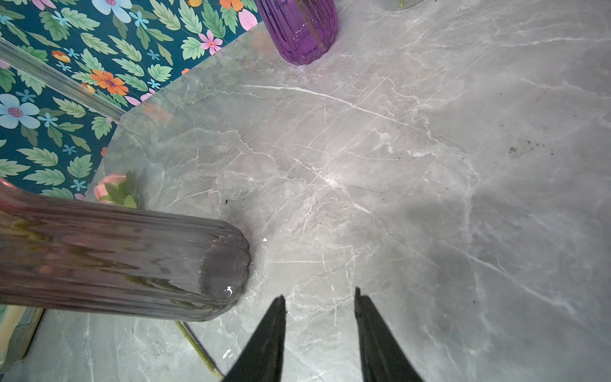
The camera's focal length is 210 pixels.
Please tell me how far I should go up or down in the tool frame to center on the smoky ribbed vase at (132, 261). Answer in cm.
4.6 cm down

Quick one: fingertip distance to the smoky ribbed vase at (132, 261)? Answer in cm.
17.5 cm

